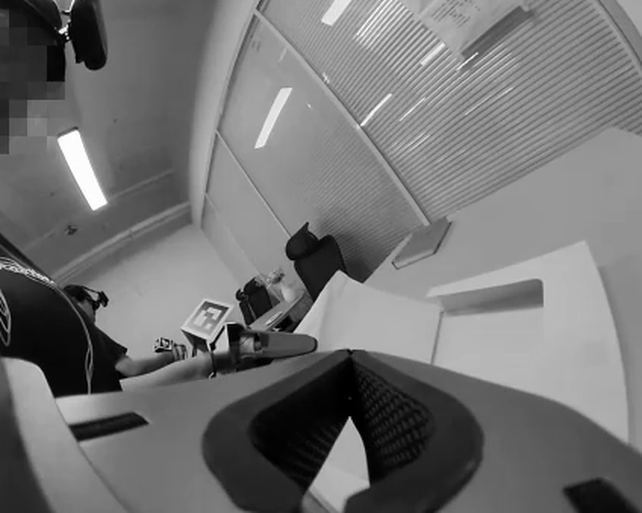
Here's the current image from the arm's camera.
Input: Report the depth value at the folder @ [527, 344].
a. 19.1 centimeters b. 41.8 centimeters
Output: a
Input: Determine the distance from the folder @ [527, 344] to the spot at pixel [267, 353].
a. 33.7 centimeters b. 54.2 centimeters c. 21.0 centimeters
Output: a
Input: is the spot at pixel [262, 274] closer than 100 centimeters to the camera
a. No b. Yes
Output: a
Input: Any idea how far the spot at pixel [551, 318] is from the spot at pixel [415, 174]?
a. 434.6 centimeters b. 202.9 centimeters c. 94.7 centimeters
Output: c
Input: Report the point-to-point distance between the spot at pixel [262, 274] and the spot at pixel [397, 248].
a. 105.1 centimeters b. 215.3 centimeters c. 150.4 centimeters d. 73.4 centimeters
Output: b
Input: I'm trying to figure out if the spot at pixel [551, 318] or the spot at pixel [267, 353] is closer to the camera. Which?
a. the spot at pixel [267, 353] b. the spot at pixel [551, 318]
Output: b
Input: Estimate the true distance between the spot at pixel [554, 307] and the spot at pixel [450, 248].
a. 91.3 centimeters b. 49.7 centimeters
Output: b
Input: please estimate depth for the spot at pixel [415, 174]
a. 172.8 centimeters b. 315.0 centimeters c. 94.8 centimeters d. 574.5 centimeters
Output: c
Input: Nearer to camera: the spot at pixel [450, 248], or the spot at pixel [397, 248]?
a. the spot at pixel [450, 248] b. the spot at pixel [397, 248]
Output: a
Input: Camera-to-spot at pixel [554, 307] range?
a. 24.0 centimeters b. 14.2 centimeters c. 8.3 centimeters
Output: b
